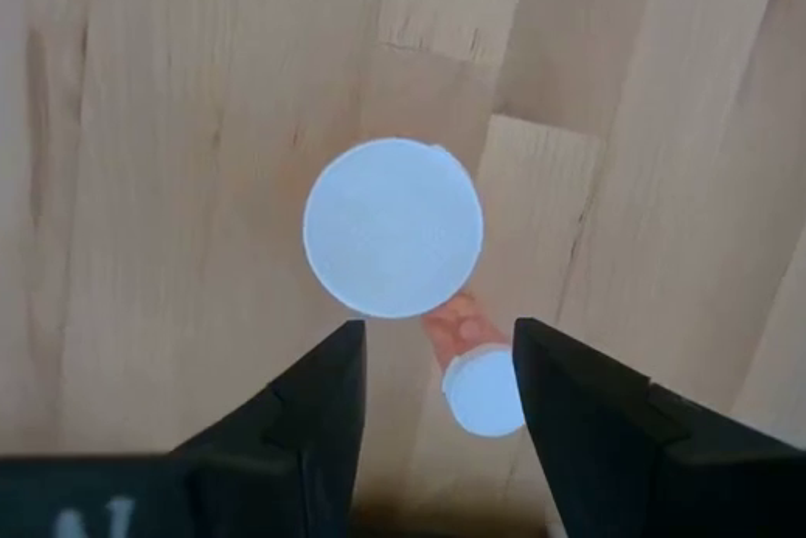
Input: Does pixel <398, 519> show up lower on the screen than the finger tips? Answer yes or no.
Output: yes
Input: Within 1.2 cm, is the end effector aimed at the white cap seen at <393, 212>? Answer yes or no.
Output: no
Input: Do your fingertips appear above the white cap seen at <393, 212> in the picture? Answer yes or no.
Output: no
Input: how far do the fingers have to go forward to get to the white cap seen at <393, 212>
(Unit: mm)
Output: 21 mm
